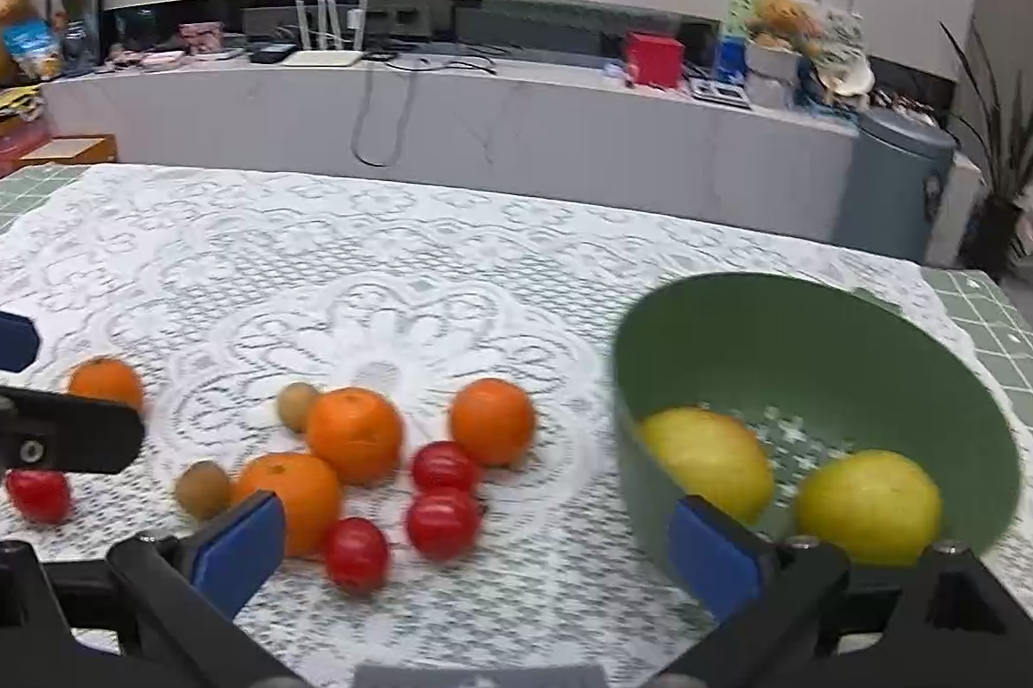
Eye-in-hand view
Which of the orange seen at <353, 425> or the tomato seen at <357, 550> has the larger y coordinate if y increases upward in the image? The orange.
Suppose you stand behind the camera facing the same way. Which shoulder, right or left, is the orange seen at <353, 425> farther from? Right.
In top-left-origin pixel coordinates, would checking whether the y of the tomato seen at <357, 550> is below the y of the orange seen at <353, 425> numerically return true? No.
